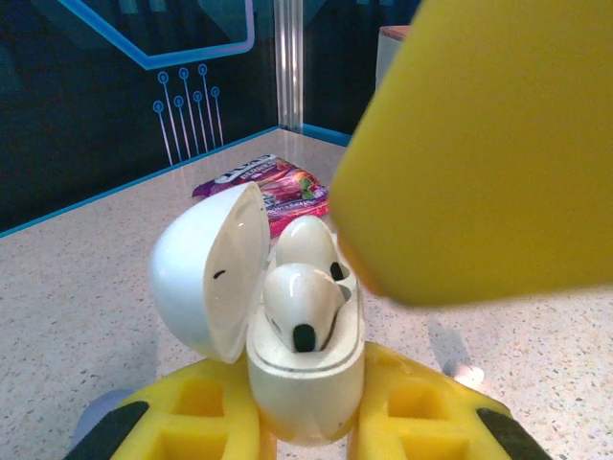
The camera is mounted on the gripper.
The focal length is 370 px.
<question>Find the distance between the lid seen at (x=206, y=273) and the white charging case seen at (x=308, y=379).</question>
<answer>roughly 0.9 inches</answer>
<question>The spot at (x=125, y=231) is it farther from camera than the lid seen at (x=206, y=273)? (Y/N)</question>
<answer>Y</answer>
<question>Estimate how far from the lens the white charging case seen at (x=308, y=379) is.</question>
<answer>roughly 2.1 inches</answer>
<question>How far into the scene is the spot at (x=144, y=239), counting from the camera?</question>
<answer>roughly 16.7 inches</answer>
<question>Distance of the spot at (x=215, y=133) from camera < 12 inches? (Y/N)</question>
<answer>N</answer>
